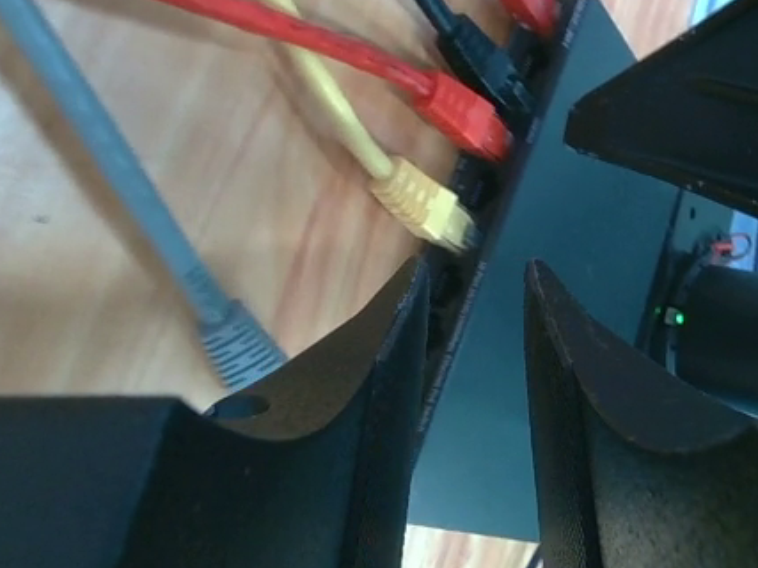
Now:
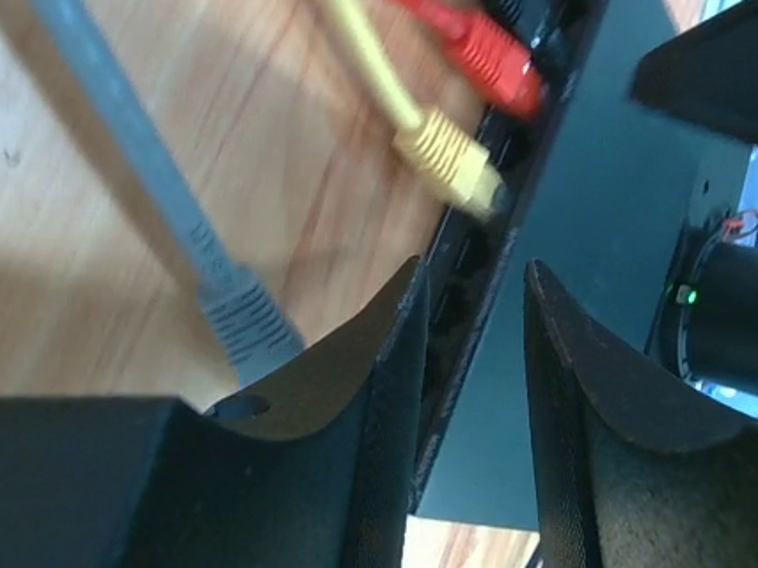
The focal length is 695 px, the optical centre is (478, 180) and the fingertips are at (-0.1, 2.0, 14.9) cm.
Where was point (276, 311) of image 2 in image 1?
[266, 339]
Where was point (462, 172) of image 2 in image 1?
[433, 214]
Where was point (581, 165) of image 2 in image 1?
[548, 201]
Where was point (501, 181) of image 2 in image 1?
[470, 220]
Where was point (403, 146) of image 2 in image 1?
[377, 193]
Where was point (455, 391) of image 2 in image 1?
[430, 408]
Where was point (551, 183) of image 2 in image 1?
[518, 220]
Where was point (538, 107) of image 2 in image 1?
[505, 151]
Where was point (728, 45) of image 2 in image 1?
[647, 91]
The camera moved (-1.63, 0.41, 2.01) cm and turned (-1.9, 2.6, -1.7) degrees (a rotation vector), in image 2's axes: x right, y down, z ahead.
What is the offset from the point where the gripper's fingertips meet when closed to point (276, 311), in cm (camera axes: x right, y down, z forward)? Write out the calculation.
Same point in image 1: (266, 339)
Lens distortion: small
With the camera's turn undone = (266, 339) rotated by (1.9, -2.6, 1.7) degrees = (228, 310)
Disparity in x = 228 − 276 = -48 px
Pixels from centre = 228 − 478 = -250 px
Depth = (focal length × move right − pixels from centre × move ahead) ÷ disparity = (695 × (-1.63) − (-250) × 2.01) ÷ (-48) = (-1132.85 − (-502.5)) ÷ (-48) = -630.35 ÷ (-48) = 13.1 cm
Right of the camera = (x − centre x) × depth ÷ focal length = (276 − 478) × 13.1 ÷ 695 = -3.8 cm
Down from the camera = (y − centre y) × depth ÷ focal length = (311 − 180) × 13.1 ÷ 695 = 2.5 cm
From the fingertips = (right, down, depth) − fingertips = (-3.8, 2.5, 13.1) − (-0.1, 2.0, 14.9) = (-3.7, 0.5, -1.8) cm
Between the fingers? maybe
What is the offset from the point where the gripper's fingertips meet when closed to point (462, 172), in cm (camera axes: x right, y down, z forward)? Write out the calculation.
Same point in image 1: (433, 214)
Lens distortion: small
With the camera's turn undone = (433, 214) rotated by (1.9, -2.6, 1.7) degrees = (401, 189)
Disparity in x = 401 − 462 = -61 px
Pixels from centre = 401 − 478 = -77 px
Depth = (focal length × move right − pixels from centre × move ahead) ÷ disparity = (695 × (-1.63) − (-77) × 2.01) ÷ (-61) = (-1132.85 − (-154.77)) ÷ (-61) = -978.08 ÷ (-61) = 16.0 cm
Right of the camera = (x − centre x) × depth ÷ focal length = (462 − 478) × 16.0 ÷ 695 = -0.4 cm
Down from the camera = (y − centre y) × depth ÷ focal length = (172 − 180) × 16.0 ÷ 695 = -0.2 cm
From the fingertips = (right, down, depth) − fingertips = (-0.4, -0.2, 16.0) − (-0.1, 2.0, 14.9) = (-0.3, -2.2, 1.1) cm
Between the fingers? no
